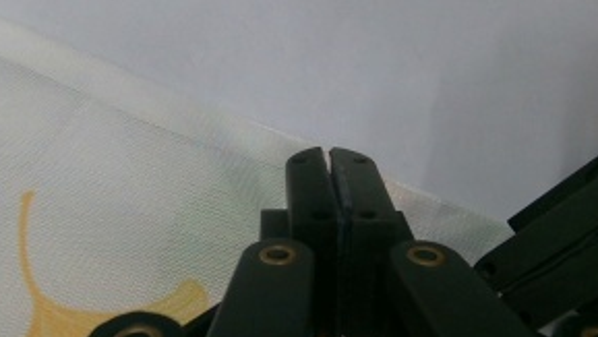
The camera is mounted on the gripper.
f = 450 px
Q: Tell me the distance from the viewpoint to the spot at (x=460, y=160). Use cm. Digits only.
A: 12.7
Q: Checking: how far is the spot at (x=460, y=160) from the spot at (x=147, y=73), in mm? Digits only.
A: 93
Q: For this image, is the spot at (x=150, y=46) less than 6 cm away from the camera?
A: no
